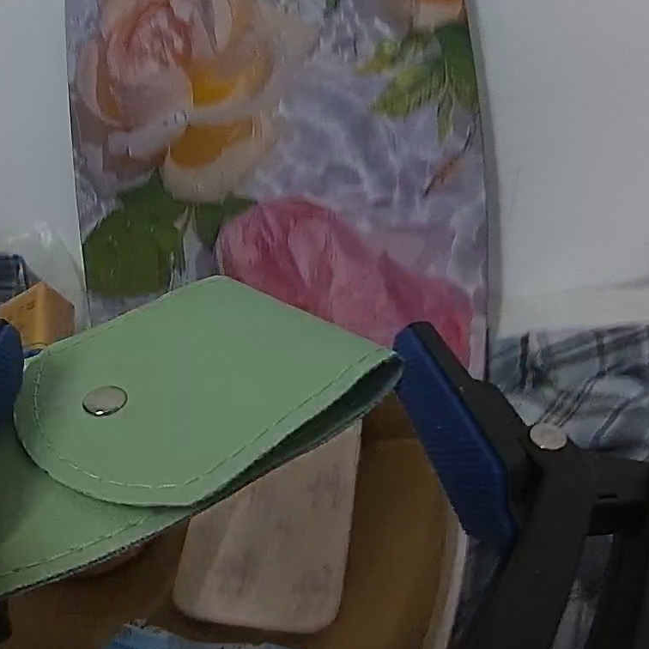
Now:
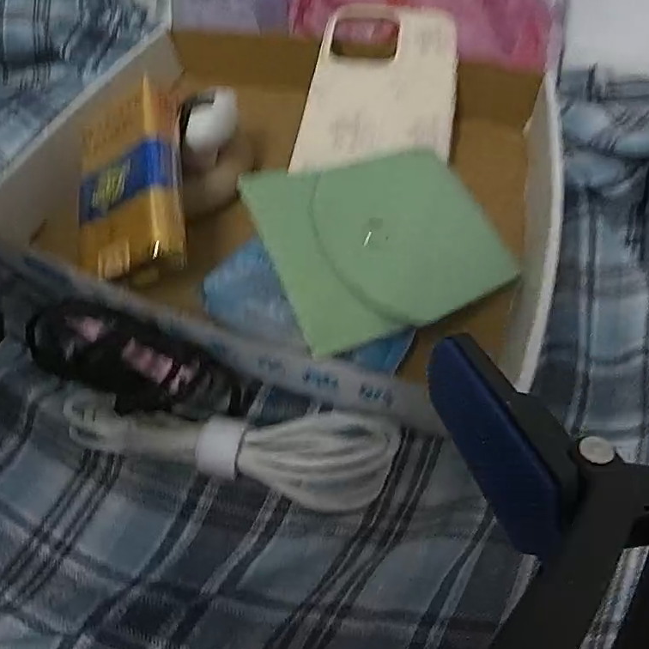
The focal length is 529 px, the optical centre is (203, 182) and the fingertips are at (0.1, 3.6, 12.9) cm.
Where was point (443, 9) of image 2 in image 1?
[355, 319]
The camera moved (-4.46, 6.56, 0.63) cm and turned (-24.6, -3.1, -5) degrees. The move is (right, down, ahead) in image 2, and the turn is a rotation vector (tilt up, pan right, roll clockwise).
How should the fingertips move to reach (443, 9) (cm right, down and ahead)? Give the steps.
Same point in image 1: (355, 319)
Lens distortion: too large to triangulate
Depth by eye: about 28.6 cm
Right of the camera: about 14.6 cm
Down from the camera: about -10.6 cm
Offset = (right, down, depth) - fingertips = (14.6, -10.6, 28.6) - (0.1, 3.6, 12.9) = (14.5, -14.2, 15.7) cm
Between the fingers? no
